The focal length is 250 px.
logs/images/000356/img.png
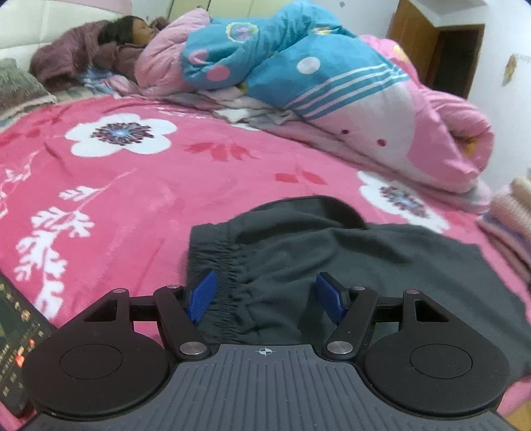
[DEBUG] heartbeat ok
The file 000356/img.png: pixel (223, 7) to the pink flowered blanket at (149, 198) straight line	209.1 centimeters
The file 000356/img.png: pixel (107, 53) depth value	59.1 centimeters
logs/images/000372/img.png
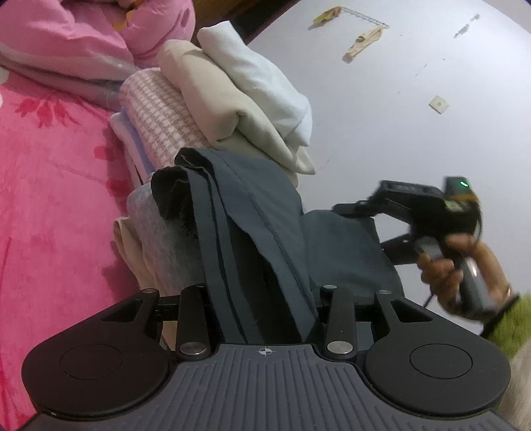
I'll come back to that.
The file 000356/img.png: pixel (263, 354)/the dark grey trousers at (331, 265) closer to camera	Pixel (263, 354)
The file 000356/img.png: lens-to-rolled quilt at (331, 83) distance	49.6 centimeters
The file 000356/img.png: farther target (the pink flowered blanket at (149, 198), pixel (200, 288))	The pink flowered blanket at (149, 198)
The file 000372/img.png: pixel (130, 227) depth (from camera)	17.6 centimeters
